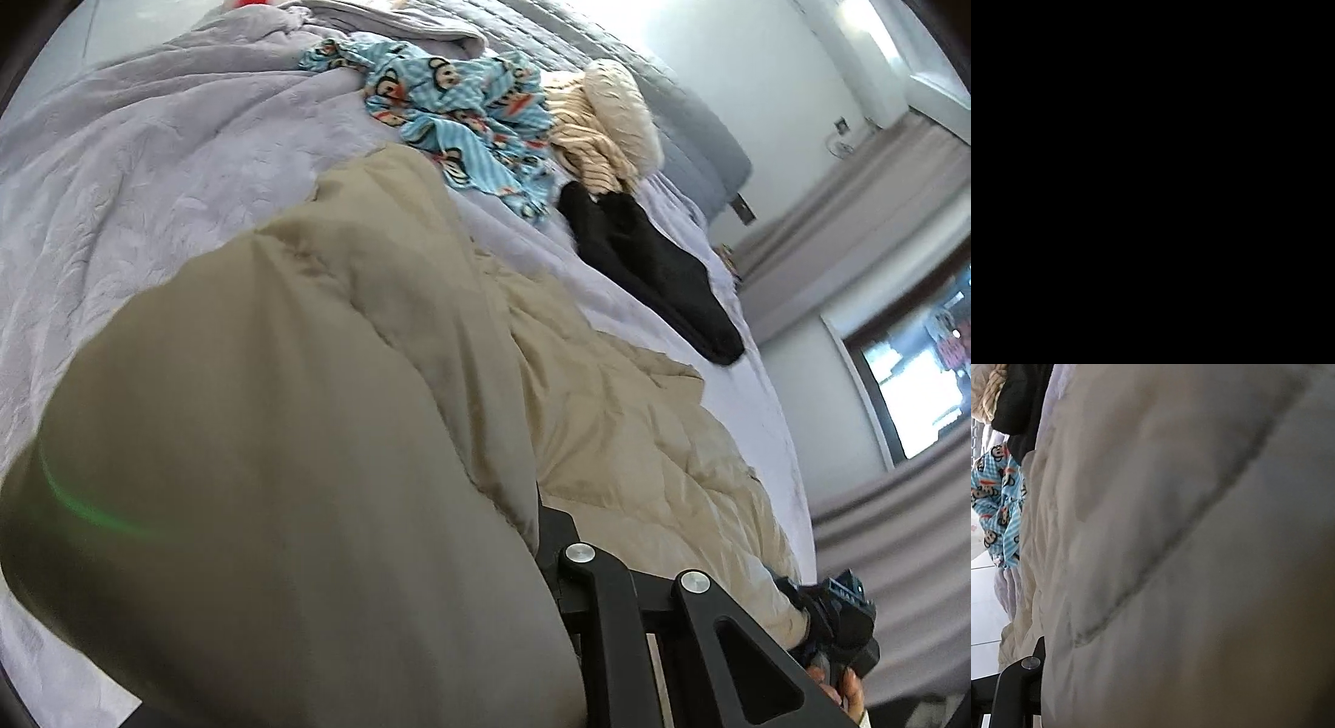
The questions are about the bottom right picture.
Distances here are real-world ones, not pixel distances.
Compute the norm of the vector from the spot at pixel (978, 566) to the spot at pixel (1022, 413).
2.14 meters
Compute the norm of the vector from the spot at pixel (989, 600) to the spot at pixel (990, 370).
1.90 meters
Compute the norm of the vector from the spot at pixel (984, 578) to the spot at pixel (985, 567).
0.13 meters
Estimate depth: the spot at pixel (990, 370).
0.55 meters
Compute the depth of the spot at pixel (1022, 413) in camera coordinates.
0.39 meters
What's the range from the camera to the spot at pixel (978, 566)?
1.93 meters
Which has the larger depth value, the spot at pixel (989, 600) or the spot at pixel (1003, 520)?
the spot at pixel (989, 600)
Given 0.83 meters, is the spot at pixel (984, 578) nearer the camera than that?
nope
